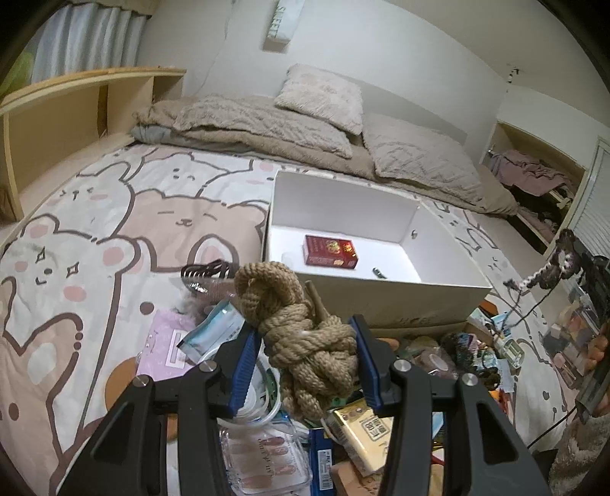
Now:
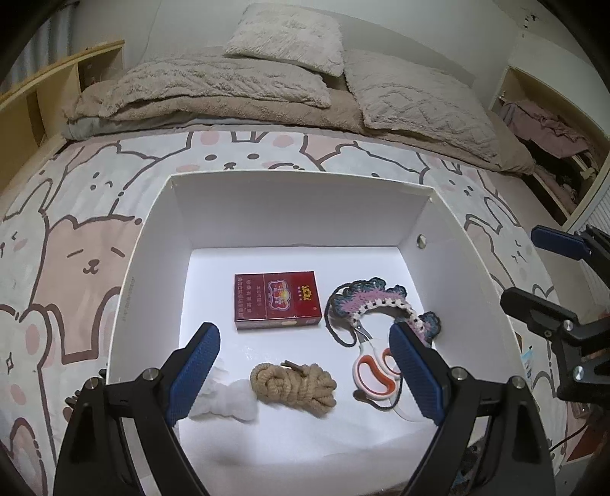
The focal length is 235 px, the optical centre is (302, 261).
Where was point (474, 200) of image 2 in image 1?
[458, 229]
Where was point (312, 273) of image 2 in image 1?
[350, 241]
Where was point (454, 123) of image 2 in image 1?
[445, 173]
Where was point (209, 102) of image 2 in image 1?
[265, 141]
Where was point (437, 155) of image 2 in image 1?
[430, 199]
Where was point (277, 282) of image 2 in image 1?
[331, 241]
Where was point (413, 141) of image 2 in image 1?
[411, 188]
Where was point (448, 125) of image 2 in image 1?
[440, 175]
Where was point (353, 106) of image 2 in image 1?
[368, 159]
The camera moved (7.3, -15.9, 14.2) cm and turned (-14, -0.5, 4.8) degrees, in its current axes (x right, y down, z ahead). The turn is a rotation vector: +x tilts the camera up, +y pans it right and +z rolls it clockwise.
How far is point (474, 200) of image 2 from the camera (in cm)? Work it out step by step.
Same point in image 1: (458, 229)
Lens distortion: too large to triangulate
Depth ≈ 49.6 cm
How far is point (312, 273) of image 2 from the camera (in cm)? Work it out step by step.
Same point in image 1: (350, 241)
Lens distortion: small
Corrected for the turn = (350, 241) rotated by (14, 0.5, -4.8) degrees = (350, 176)
Shift in y = 176 − 273 = -97 px
Pixels from centre = 176 − 261 = -85 px
Depth = (focal length × move down − pixels from centre × move ahead) / shift = (235 × (-15.9) − (-85) × 14.2) / (-97) = (-3736.5 − (-1207)) / (-97) = -2529.5 / (-97) = 26.1 cm
